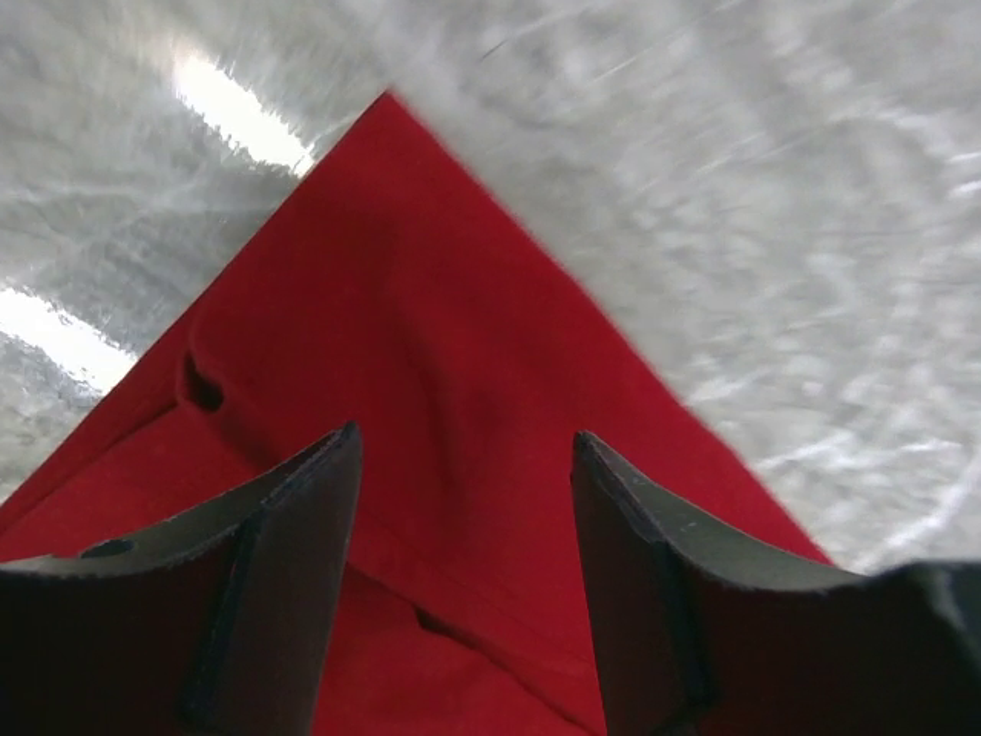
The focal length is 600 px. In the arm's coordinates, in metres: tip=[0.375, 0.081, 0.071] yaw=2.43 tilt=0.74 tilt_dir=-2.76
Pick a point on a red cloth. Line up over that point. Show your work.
Red cloth: at (390, 305)
Going straight down, the gripper lands at: (404, 385)
Gap right in the picture ~ -0.004 m
Gap up in the picture ~ 0.028 m
Picture right, in the arm's axes = (cos(yaw), sin(yaw)) = (cos(2.43), sin(2.43)) = (-0.757, 0.653)
Picture up, in the arm's axes = (-sin(yaw), cos(yaw)) = (-0.653, -0.757)
Move = gap right * picture right + gap up * picture up = -0.004 * (-0.757, 0.653) + 0.028 * (-0.653, -0.757) = (-0.015, -0.024) m
New position = tip + move = (0.375, 0.081) + (-0.015, -0.024) = (0.360, 0.057) m
Distance to move = sqrt((-0.015)**2 + (-0.024)**2) = 0.028 m
Lined up already (within 0.02 m)? 0.028 >= 0.02, so no
